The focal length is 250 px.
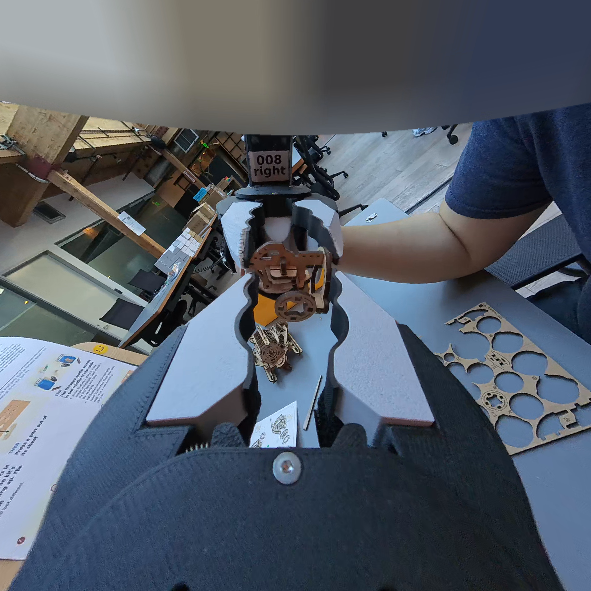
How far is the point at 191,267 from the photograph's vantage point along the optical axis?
3.192 meters

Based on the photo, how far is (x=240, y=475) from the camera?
1.93 inches

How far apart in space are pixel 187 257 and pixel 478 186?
11.220 feet

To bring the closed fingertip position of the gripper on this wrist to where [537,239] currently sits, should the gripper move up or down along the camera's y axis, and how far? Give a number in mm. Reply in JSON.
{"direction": "up", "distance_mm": 85}

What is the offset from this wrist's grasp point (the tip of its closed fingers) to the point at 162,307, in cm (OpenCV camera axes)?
(-121.0, 12.2, 209.6)

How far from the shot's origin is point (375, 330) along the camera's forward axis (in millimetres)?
90

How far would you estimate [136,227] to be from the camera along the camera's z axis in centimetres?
447.0

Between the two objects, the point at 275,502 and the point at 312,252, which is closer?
the point at 275,502

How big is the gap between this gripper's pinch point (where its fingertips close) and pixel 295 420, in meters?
0.366

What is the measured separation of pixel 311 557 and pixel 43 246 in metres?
6.259

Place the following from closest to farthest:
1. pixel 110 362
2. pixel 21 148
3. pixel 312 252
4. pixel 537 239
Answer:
pixel 312 252 → pixel 537 239 → pixel 110 362 → pixel 21 148

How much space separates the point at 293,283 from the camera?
0.143 metres

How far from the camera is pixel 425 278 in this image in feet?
1.145

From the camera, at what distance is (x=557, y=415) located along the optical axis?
23.6 cm

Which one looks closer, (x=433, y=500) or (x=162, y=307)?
(x=433, y=500)

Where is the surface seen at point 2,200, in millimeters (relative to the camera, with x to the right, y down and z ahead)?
(-4614, -1496, 3907)

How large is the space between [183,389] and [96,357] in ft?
1.845

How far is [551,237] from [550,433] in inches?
14.49

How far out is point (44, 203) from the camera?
485.1 centimetres

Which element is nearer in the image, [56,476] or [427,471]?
[427,471]

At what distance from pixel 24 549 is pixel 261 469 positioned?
0.486 metres

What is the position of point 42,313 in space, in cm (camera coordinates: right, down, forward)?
(-391.6, 28.3, 383.5)

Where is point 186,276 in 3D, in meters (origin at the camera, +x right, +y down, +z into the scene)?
(-1.297, -0.230, 2.964)

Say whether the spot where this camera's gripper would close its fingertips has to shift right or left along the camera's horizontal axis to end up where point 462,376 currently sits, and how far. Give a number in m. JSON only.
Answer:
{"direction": "right", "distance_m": 0.208}

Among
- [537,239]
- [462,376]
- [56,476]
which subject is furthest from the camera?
[537,239]

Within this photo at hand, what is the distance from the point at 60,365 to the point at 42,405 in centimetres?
7.4

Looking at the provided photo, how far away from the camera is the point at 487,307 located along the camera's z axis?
0.336m
